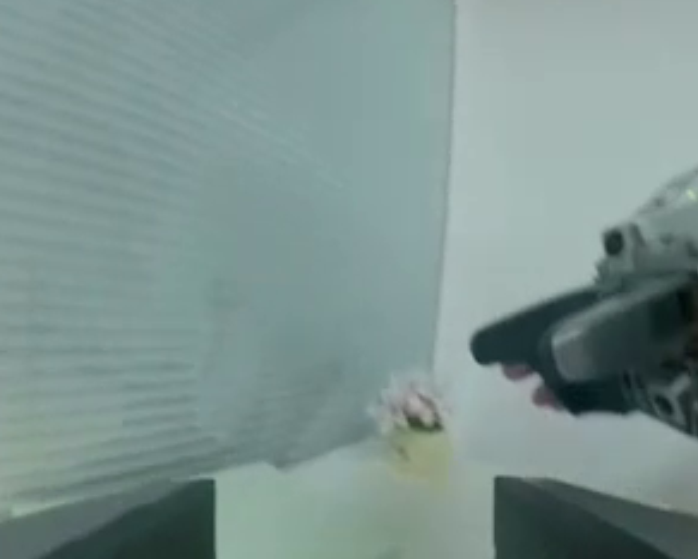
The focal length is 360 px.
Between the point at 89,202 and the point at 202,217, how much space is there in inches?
5.45

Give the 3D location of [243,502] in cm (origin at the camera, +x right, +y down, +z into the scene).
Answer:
(-12.1, 25.1, 35.6)

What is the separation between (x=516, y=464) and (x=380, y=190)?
2.286ft

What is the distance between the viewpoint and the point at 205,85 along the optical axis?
429 millimetres

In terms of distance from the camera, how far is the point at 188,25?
39.9 centimetres

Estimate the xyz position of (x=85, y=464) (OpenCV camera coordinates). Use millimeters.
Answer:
(-297, 201, 322)

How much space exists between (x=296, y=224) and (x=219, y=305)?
18.1cm

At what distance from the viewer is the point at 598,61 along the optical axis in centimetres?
78.7

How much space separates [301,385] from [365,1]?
77.7cm

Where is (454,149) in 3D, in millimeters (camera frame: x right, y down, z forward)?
(296, -370, 982)

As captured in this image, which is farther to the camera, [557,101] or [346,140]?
[557,101]

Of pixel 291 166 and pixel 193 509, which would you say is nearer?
pixel 193 509

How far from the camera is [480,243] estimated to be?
89.8 centimetres

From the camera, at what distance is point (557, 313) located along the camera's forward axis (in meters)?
0.22

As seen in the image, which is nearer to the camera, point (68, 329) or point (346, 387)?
point (68, 329)

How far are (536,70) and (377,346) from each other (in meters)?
0.87

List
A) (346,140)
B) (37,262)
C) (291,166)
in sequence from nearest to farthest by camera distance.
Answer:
(37,262) < (291,166) < (346,140)

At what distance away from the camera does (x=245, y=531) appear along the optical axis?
304mm

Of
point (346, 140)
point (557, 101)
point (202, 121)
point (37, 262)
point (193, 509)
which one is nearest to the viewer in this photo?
point (193, 509)

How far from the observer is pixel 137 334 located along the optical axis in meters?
0.38

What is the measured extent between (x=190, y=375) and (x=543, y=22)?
126.0 centimetres

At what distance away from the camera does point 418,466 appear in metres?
0.58

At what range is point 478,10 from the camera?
1003 millimetres
